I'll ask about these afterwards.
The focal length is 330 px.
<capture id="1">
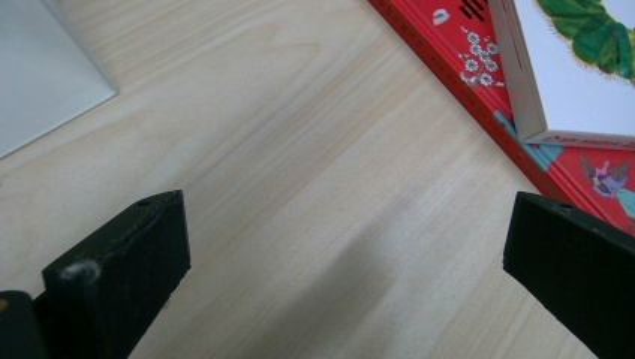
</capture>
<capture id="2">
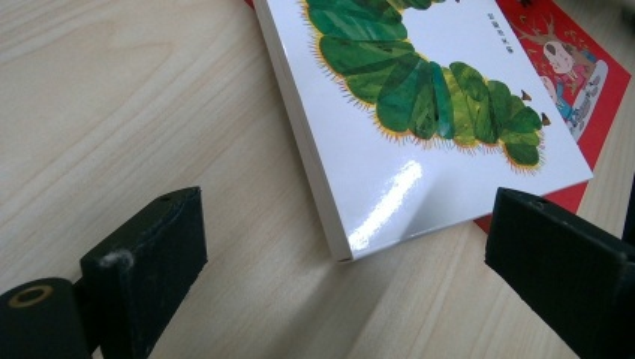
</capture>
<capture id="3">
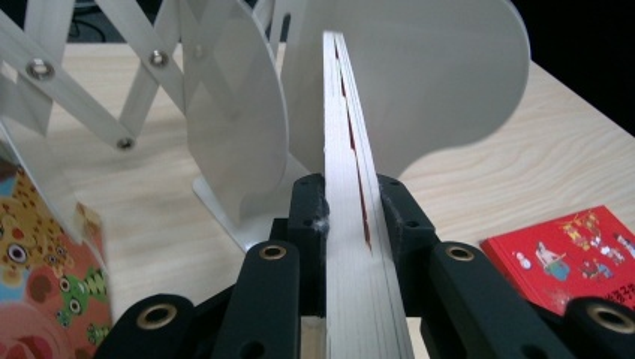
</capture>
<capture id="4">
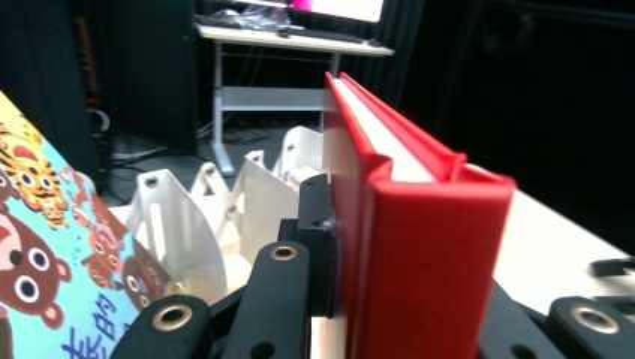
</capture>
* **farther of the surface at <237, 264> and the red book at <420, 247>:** surface at <237, 264>
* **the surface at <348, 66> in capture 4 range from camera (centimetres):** 256.0
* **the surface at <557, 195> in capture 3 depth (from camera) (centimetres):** 34.3
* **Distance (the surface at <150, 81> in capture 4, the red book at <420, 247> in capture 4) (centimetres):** 188.7
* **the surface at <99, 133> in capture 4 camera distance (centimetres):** 150.5
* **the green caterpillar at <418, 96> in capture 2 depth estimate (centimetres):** 13.0
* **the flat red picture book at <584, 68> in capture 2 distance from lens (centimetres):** 20.2
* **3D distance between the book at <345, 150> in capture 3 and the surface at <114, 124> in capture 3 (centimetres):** 13.9
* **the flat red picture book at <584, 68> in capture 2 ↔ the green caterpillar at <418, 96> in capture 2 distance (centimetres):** 15.1
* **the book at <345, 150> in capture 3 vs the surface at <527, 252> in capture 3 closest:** book at <345, 150> in capture 3
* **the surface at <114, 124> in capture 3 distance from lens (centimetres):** 17.9
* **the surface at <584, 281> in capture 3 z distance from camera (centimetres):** 25.8
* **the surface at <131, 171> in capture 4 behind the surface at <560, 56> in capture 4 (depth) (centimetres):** 35.8
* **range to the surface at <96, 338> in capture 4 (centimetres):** 15.7
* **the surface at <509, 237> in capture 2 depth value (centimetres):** 8.3
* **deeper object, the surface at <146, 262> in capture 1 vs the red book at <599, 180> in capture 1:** red book at <599, 180> in capture 1
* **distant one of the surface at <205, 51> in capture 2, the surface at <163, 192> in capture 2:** surface at <205, 51> in capture 2
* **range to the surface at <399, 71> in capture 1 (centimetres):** 16.5
